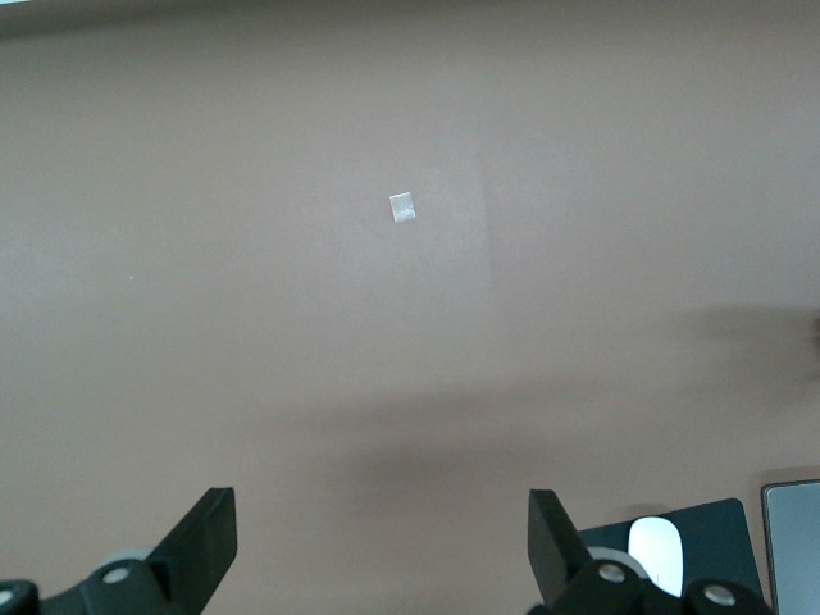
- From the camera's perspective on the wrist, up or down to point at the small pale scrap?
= up
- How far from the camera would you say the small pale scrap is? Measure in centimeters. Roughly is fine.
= 56
